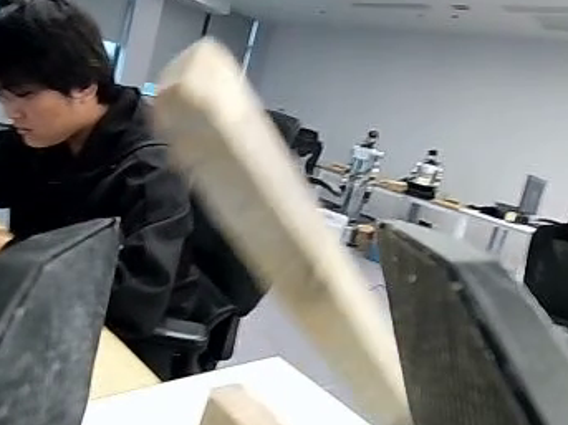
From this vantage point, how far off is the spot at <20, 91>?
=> The spot at <20, 91> sits 0.816 meters from the camera.
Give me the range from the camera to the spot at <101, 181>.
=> In this image, the depth of the spot at <101, 181> is roughly 0.869 meters.
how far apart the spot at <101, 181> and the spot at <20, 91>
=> The spot at <20, 91> lies at a distance from the spot at <101, 181> of about 0.206 meters.
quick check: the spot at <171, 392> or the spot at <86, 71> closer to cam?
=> Out of the spot at <171, 392> and the spot at <86, 71>, closest to the camera is the spot at <171, 392>.
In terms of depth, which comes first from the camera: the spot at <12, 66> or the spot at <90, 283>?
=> For the spot at <12, 66> versus the spot at <90, 283>, closer to the camera is the spot at <90, 283>.
